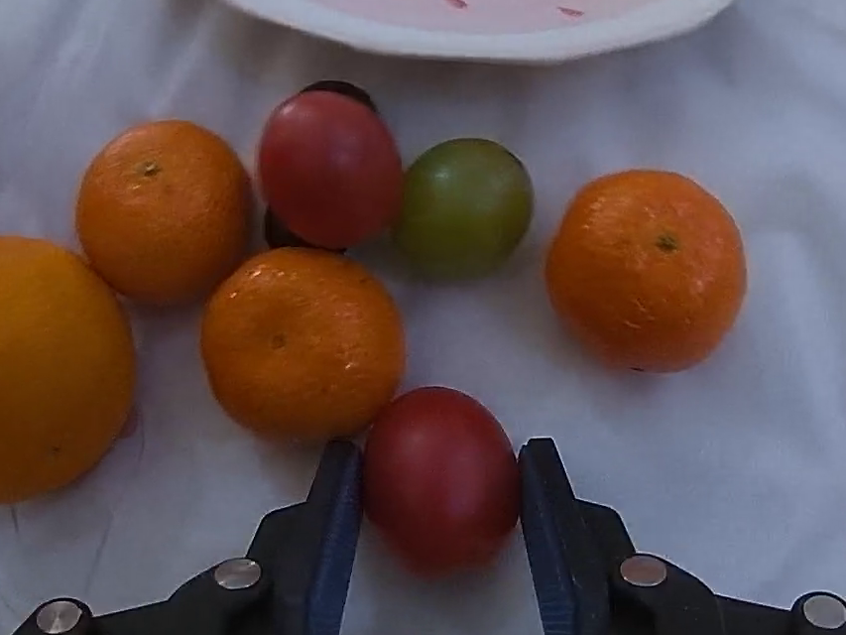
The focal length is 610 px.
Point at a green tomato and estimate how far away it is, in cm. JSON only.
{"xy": [467, 191], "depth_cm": 12.7}
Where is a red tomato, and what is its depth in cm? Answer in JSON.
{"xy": [440, 478], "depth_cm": 10.9}
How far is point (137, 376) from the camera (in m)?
0.14
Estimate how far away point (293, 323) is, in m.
0.12
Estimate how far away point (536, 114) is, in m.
0.15
